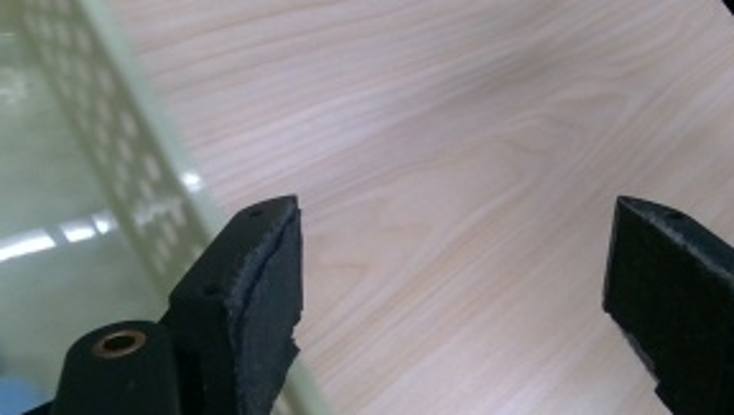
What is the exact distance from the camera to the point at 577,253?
0.30m

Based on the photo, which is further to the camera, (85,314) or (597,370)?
(597,370)

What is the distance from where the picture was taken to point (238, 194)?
0.24m

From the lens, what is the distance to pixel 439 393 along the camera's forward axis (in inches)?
9.53

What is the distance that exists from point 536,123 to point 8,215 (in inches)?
10.45

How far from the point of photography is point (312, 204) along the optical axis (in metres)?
0.25

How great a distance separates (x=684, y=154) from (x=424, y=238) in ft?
0.74

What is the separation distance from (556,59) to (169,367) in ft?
1.14

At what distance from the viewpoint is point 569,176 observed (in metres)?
0.32

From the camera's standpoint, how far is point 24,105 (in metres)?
0.22

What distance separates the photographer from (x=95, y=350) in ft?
0.22

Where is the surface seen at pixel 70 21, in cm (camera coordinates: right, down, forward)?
(-9.0, -5.6, 17.3)

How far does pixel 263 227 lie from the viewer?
88 millimetres

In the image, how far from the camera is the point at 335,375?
229 mm

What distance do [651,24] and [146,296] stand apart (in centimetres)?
40.8

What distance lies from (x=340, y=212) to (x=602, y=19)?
270 millimetres

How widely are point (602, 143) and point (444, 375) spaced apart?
19.0cm

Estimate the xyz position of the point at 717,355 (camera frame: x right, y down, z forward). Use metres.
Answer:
(0.045, 0.019, 0.067)

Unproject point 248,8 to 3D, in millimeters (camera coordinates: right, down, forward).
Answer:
(-59, -100, 281)

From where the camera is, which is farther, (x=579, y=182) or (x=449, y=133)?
(x=579, y=182)

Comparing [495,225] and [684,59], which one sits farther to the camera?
[684,59]

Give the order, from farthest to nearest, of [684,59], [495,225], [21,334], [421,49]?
[684,59] > [421,49] > [495,225] > [21,334]

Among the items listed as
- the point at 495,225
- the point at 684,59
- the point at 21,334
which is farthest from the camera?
the point at 684,59
